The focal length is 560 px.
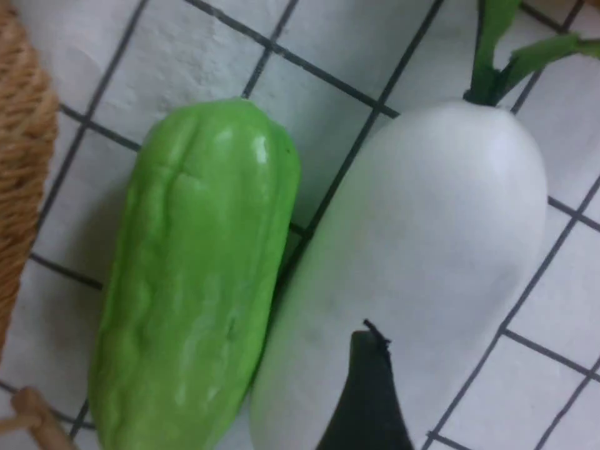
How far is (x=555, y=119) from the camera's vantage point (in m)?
0.19

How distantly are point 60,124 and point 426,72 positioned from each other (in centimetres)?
12.1

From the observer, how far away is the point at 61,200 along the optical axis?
0.19 m

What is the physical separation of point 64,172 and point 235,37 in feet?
0.24

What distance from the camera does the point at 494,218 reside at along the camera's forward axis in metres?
0.15

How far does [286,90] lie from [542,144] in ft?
0.29

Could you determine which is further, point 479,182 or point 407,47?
point 407,47

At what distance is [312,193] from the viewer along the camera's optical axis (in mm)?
195

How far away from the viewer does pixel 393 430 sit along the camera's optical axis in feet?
0.28

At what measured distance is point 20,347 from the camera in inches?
7.96

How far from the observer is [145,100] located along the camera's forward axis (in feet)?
0.61

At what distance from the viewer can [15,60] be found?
166 mm

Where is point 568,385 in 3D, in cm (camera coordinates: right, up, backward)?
(10.4, -6.3, -22.0)

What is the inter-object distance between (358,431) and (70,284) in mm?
146

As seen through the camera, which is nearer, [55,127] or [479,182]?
[479,182]

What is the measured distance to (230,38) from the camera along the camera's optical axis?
0.18m

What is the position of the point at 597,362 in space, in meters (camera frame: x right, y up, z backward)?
(0.114, -0.053, -0.218)

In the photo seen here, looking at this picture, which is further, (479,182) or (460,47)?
(460,47)

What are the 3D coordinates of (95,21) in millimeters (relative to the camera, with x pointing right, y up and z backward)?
(-65, 65, -181)

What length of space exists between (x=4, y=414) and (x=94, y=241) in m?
0.07

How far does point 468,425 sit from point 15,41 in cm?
20.9
